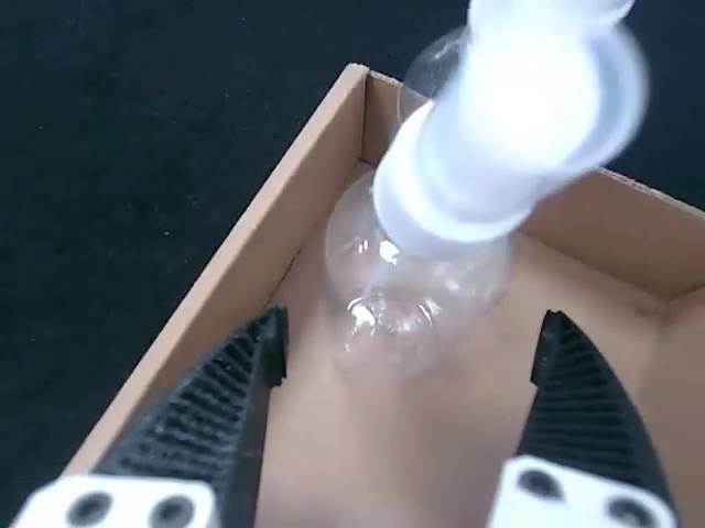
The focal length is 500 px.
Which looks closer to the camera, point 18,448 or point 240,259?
point 240,259

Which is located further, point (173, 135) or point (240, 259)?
point (173, 135)

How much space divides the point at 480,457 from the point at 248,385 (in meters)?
0.11

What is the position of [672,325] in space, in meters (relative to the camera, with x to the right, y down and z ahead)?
(0.123, 0.025, 0.190)

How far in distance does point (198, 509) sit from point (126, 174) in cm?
17.1

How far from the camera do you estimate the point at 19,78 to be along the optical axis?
22.9 cm

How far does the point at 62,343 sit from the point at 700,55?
12.35 inches

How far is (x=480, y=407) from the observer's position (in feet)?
0.59

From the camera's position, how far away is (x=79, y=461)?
12.3 centimetres

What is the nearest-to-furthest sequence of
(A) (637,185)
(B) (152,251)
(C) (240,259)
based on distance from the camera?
(C) (240,259)
(A) (637,185)
(B) (152,251)

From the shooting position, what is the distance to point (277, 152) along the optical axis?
8.52 inches

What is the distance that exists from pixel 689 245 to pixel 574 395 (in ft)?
0.38

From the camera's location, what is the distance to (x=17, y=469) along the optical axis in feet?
0.56

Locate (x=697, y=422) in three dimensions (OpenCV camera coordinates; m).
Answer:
(0.107, 0.050, 0.152)

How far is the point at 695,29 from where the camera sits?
0.25 metres

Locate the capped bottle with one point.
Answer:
(441,265)

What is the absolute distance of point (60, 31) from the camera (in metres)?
0.24

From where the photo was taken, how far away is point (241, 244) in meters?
0.15
